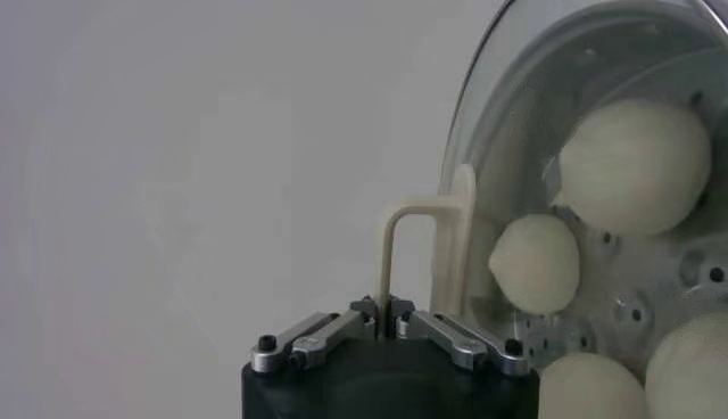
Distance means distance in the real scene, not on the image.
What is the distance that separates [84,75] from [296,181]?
28.5 centimetres

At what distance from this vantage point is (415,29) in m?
0.472

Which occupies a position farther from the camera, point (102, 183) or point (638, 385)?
point (102, 183)

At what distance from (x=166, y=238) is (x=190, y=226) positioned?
35mm

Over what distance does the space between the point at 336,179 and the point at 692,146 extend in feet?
1.197

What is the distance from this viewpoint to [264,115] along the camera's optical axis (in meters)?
0.471

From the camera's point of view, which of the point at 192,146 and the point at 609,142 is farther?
the point at 192,146

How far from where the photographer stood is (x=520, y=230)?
0.911 ft

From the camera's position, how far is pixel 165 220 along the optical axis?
18.79 inches

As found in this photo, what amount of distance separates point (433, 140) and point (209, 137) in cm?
28.6

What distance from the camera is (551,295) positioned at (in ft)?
0.822

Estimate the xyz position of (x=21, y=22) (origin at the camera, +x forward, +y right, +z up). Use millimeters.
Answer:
(439, -406, 222)

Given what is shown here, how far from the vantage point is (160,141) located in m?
0.466

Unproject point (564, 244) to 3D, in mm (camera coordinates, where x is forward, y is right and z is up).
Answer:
(251, 134, -22)

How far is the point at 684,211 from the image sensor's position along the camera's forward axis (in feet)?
0.599

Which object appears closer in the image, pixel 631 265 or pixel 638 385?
pixel 638 385

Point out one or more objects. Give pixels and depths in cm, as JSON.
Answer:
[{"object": "perforated steel tray", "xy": [620, 313], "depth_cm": 22.1}]

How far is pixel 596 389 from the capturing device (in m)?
0.193
